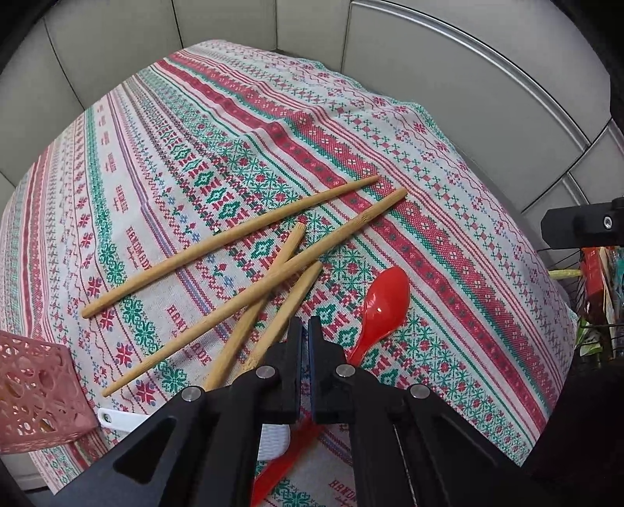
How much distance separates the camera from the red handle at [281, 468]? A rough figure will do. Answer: Somewhere near 10 centimetres.
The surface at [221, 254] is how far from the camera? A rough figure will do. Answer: Maybe 14 centimetres.
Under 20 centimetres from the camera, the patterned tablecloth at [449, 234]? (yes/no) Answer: yes
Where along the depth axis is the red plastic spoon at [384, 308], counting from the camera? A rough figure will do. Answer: Looks like 13 centimetres.
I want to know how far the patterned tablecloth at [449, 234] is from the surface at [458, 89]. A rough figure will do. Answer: It comes to 56 centimetres.
